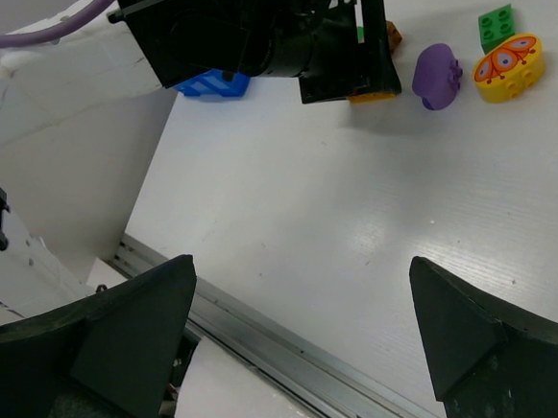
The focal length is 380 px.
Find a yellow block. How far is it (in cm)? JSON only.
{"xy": [509, 70], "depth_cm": 34.7}
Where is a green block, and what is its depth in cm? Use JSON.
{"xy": [496, 25], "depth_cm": 38.2}
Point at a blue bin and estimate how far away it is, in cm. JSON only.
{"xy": [209, 82], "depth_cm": 62.2}
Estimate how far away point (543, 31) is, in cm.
36.9
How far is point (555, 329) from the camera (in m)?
0.078
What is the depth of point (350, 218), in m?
0.447
